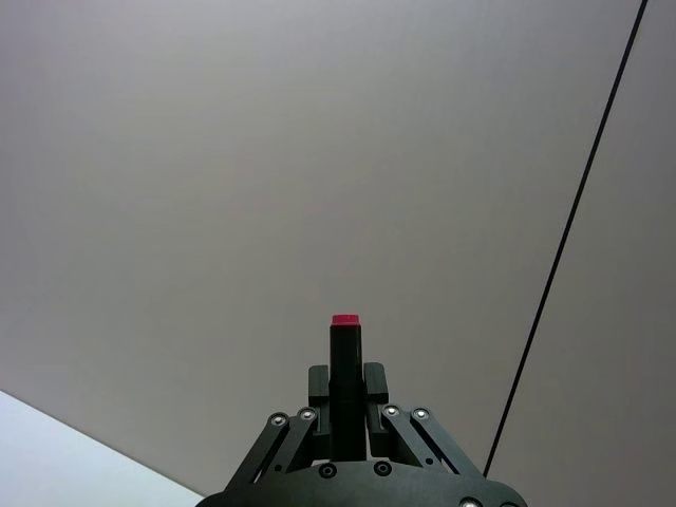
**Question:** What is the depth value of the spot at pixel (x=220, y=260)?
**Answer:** ~48.3 centimeters.

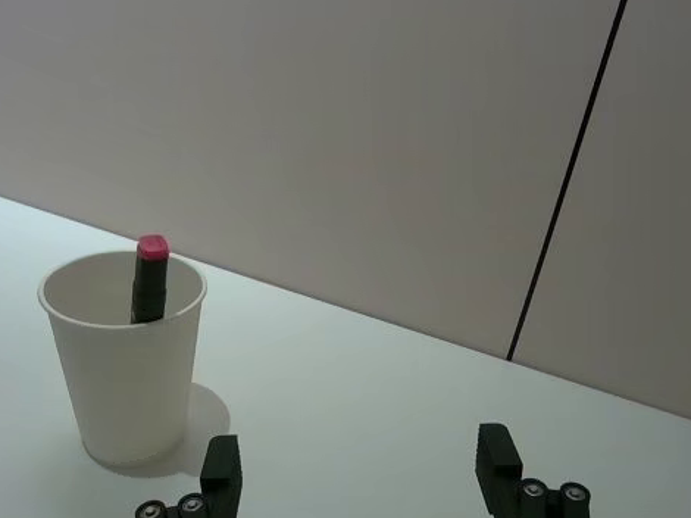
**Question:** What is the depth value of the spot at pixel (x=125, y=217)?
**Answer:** ~60.1 centimeters.

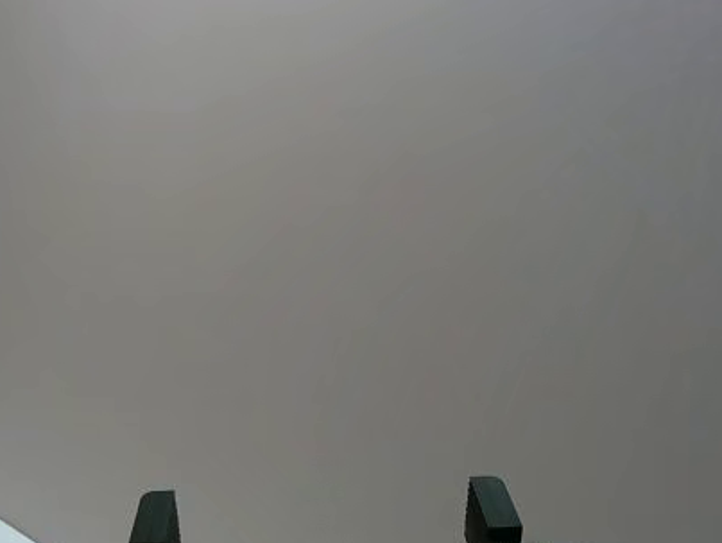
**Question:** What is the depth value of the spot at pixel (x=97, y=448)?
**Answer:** ~58.9 centimeters.

